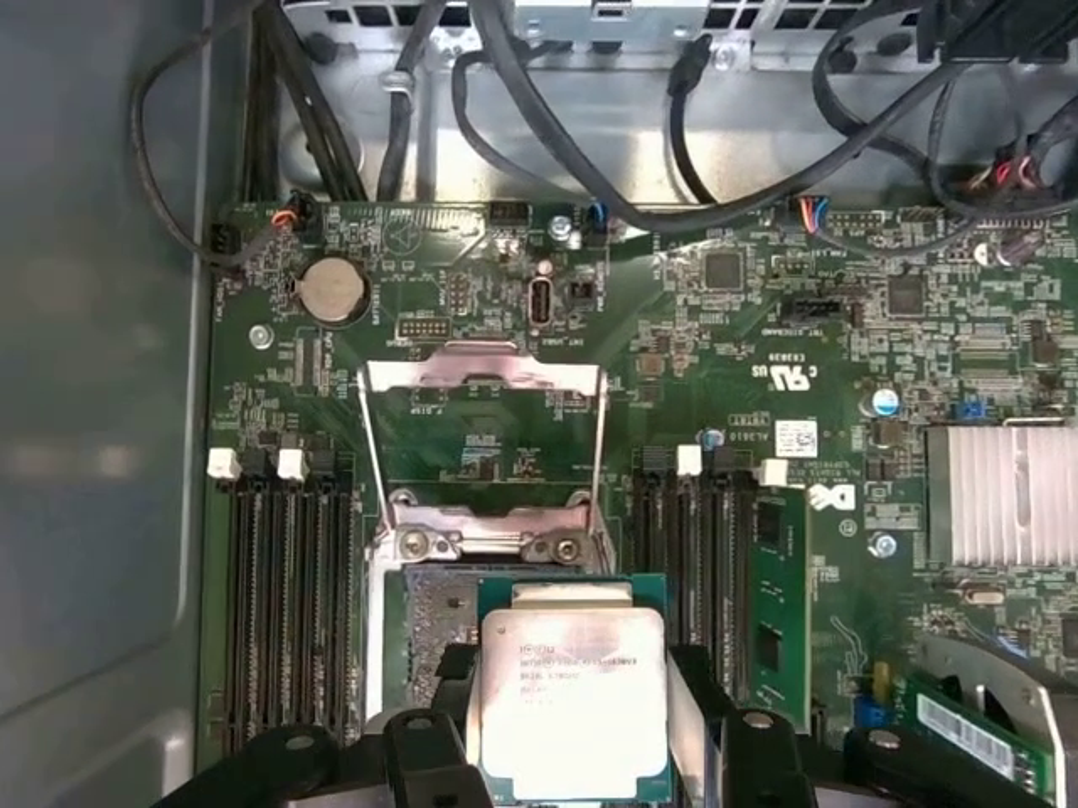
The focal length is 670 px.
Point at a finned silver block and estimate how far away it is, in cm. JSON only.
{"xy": [1001, 480], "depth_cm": 19.5}
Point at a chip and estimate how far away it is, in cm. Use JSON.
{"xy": [720, 265], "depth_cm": 21.2}
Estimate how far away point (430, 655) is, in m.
0.20
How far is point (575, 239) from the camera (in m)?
0.21
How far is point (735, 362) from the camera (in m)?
0.21
